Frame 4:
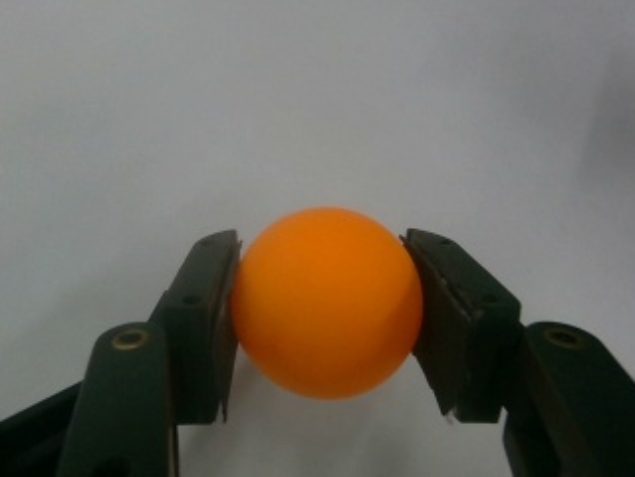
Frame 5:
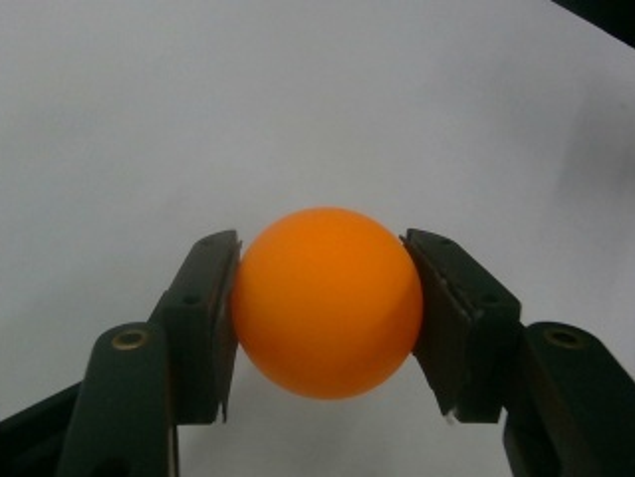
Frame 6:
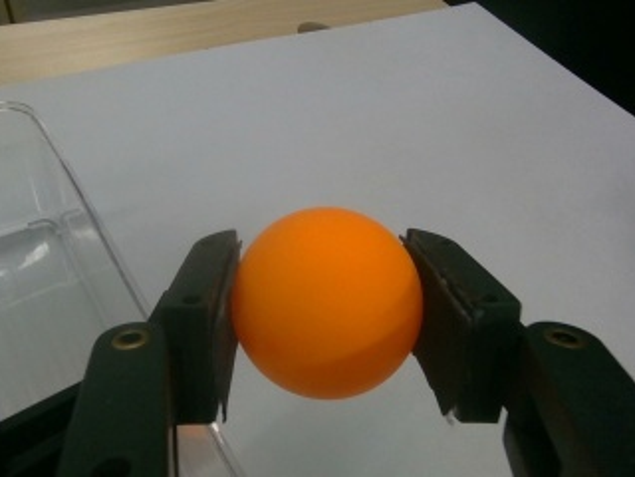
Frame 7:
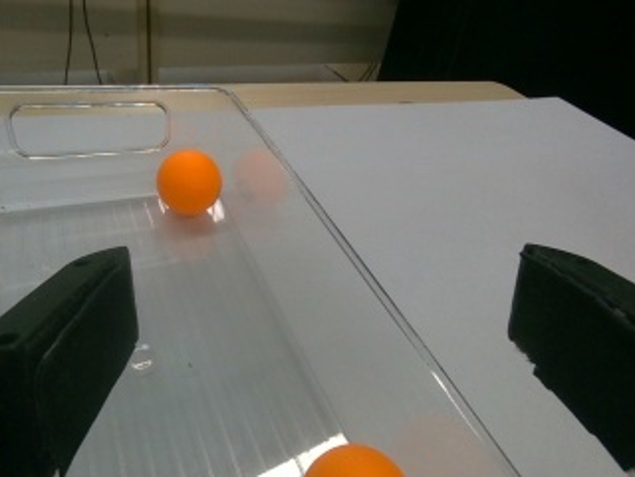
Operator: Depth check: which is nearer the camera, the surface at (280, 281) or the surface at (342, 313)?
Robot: the surface at (342, 313)
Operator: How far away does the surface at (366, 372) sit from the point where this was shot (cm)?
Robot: 18.2 centimeters
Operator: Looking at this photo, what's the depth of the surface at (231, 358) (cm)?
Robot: 21.2 centimeters
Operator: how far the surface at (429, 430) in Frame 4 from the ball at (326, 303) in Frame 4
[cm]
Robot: 9.0 centimeters
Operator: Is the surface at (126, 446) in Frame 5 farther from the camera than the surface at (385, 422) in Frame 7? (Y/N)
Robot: N
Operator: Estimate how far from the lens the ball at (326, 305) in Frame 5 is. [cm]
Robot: 6.8 centimeters
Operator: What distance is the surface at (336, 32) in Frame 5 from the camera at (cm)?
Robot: 25.4 centimeters
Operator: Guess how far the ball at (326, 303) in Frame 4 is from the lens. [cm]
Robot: 6.8 centimeters
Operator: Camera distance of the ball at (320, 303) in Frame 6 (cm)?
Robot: 6.7 centimeters
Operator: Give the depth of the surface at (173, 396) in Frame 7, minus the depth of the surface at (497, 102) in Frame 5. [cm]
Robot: -7.7 centimeters
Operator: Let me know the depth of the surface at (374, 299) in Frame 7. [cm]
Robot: 16.2 centimeters
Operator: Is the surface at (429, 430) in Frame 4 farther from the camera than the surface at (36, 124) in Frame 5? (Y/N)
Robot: N
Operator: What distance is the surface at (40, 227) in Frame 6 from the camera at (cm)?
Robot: 21.8 centimeters
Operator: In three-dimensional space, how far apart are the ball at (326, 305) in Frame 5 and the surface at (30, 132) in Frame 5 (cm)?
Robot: 15.9 centimeters
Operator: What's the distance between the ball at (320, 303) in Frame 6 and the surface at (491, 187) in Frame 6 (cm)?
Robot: 32.1 centimeters
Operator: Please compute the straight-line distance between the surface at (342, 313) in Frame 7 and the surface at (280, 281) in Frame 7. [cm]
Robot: 7.4 centimeters
